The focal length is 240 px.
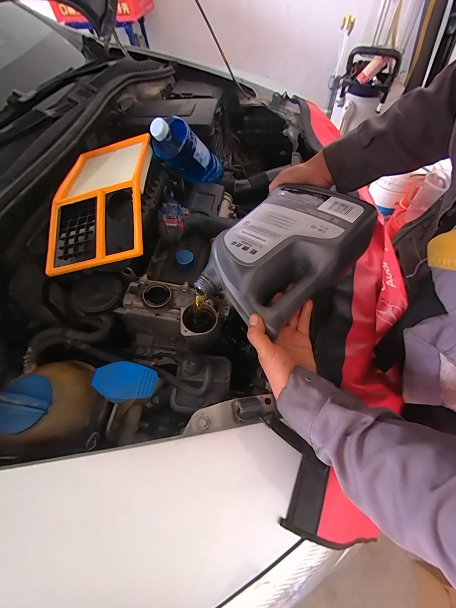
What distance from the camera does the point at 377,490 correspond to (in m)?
0.223

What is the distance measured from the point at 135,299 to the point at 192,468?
30.8 cm

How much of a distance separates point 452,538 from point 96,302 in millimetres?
531

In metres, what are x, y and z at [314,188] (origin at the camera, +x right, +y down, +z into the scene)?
(0.162, -0.216, 0.452)

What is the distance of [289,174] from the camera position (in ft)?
1.569

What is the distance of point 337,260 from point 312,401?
21.4cm

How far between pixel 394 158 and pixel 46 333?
25.95 inches

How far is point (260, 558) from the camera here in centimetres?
26.8

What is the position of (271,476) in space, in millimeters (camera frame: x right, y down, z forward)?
(54, 215, 300)

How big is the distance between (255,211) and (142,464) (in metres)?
0.434

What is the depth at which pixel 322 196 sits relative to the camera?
42.5 cm

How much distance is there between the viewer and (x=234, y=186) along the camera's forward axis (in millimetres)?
798

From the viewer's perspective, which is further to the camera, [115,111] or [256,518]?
[115,111]

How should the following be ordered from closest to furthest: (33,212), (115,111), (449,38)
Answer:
(33,212)
(115,111)
(449,38)

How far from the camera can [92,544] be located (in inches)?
10.46

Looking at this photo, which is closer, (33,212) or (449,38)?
(33,212)

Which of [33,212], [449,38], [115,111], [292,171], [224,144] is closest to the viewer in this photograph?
[292,171]

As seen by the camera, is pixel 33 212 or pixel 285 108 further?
pixel 285 108

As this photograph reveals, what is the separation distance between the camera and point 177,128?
615mm

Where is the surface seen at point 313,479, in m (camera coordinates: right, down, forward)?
(0.108, 0.224, 0.307)

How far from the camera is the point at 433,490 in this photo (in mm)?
191

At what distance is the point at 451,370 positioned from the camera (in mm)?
318

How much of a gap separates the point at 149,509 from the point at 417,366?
0.404 meters
